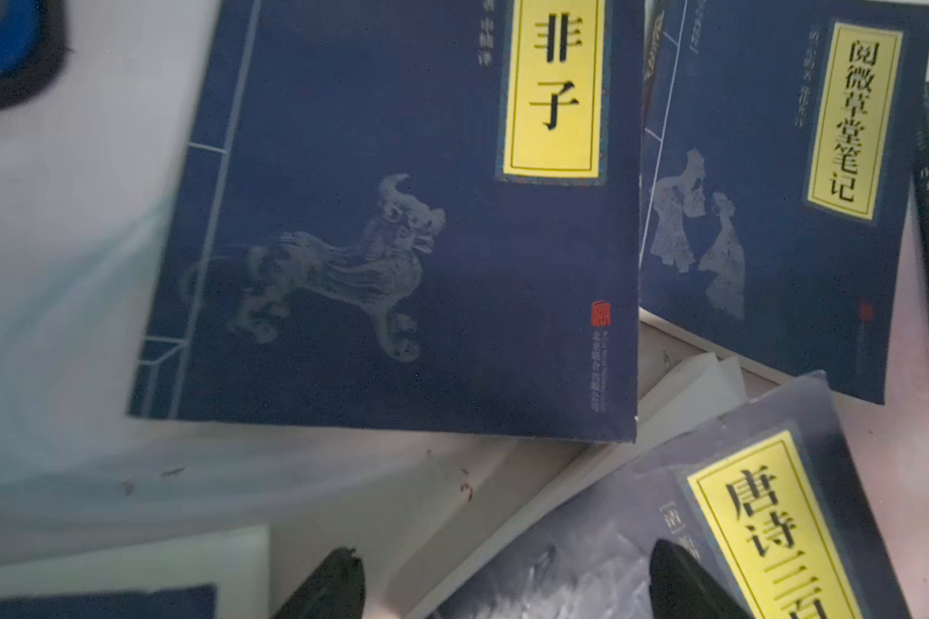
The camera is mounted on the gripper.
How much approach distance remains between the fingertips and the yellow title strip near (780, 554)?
1.8 centimeters
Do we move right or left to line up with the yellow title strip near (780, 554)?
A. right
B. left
A.
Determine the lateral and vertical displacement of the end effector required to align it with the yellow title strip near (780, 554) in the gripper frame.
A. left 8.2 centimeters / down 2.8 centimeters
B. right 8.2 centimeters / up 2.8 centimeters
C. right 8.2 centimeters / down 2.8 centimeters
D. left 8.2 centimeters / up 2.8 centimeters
C.
